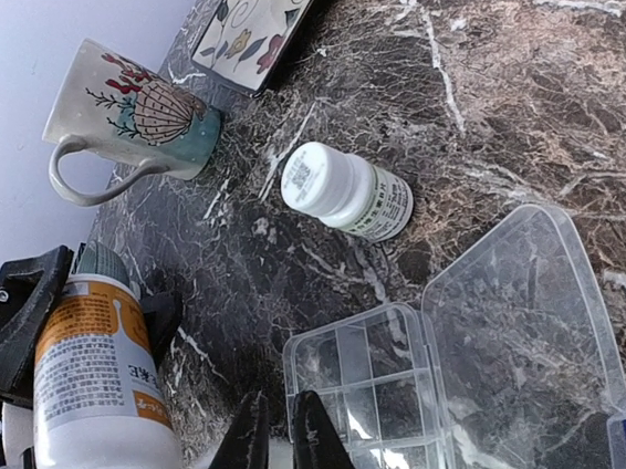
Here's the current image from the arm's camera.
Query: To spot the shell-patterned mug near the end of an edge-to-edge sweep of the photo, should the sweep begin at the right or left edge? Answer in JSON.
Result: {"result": "right"}
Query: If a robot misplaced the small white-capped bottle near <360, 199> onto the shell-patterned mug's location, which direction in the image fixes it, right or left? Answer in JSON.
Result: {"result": "right"}
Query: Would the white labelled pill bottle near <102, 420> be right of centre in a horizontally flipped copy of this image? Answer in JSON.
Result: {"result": "yes"}
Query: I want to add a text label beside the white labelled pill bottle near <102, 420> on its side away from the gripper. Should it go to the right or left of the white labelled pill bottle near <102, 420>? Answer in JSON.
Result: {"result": "left"}
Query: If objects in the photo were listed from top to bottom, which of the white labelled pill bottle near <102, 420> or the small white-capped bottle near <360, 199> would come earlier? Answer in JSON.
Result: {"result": "the small white-capped bottle"}
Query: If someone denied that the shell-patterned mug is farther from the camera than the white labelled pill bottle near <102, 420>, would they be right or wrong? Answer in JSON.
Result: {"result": "wrong"}
